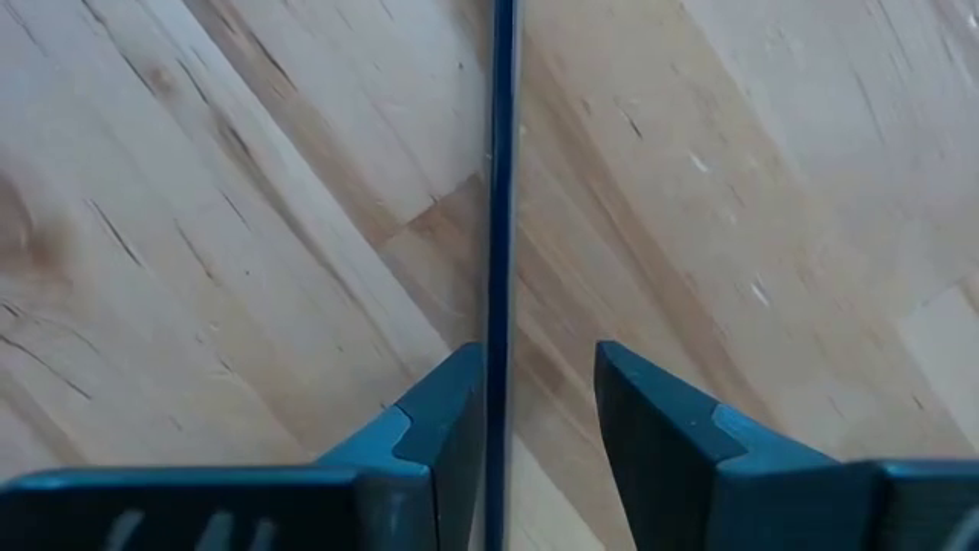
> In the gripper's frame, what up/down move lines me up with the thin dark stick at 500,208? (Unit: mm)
30 mm up
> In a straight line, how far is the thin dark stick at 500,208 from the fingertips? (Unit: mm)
36 mm
